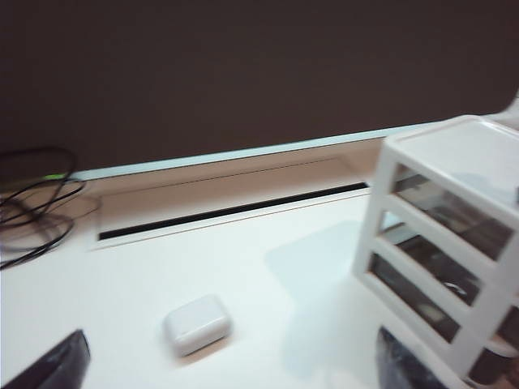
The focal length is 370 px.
width check, the case vs 2.2 inches: is it wider
A) No
B) Yes
Answer: A) No
In the real world, how long is the case?
A) 2 inches
B) 3 inches
Answer: A) 2 inches
